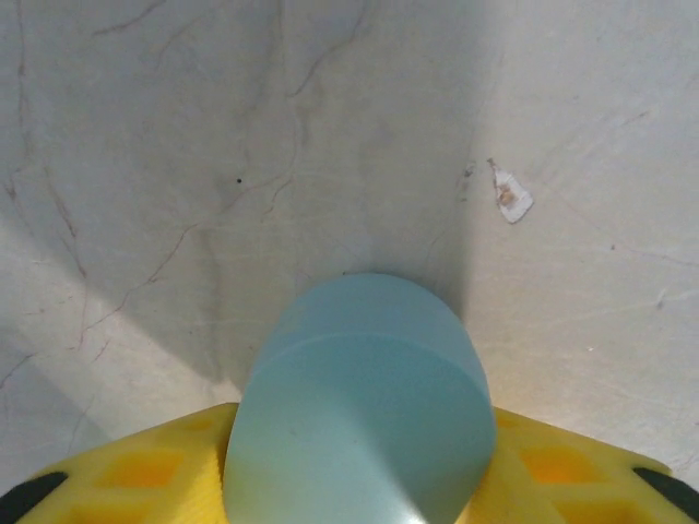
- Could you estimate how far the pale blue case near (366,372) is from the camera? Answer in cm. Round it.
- Estimated at 6 cm.
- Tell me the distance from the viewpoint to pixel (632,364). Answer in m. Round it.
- Roughly 0.08 m.
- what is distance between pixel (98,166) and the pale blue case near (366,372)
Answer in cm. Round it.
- Estimated: 6 cm.
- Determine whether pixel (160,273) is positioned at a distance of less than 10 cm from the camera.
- Yes
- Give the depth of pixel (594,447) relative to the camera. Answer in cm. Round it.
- I'd estimate 6 cm.
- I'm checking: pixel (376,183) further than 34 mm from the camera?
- Yes
